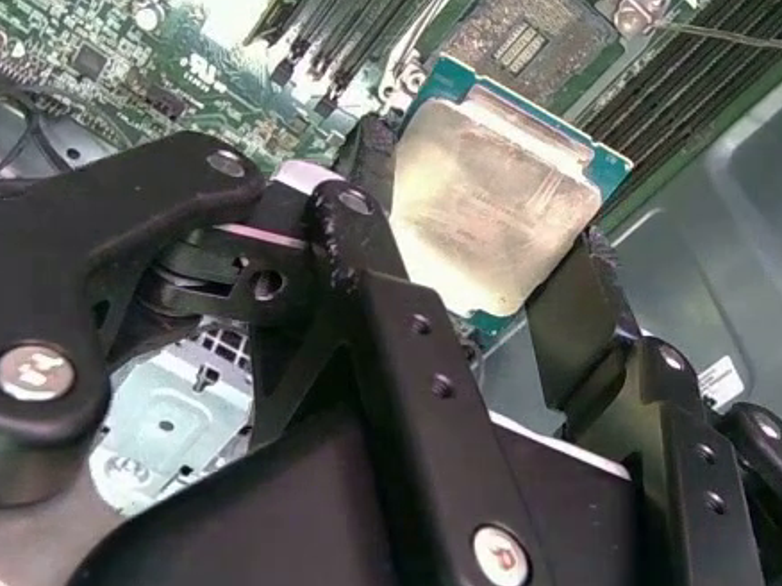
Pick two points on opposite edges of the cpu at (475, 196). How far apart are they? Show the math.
Real span ≈ 4.2 cm
Opposite edges: (394, 149), (566, 250)
Span in the image = sqrt((566 - 394)^2 + (250 - 149)^2) = 199 px
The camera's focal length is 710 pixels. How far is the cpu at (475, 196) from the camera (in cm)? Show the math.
Distance from the camera = focal length * real span / span in the image = 710 * 4.2 / 199 = 15.0 cm
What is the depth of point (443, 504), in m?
0.06
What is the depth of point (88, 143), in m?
0.32
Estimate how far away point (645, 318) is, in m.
0.28
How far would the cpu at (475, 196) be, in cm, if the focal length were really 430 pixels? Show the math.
Distance from the camera = focal length * real span / span in the image = 430 * 4.2 / 199 = 9.1 cm
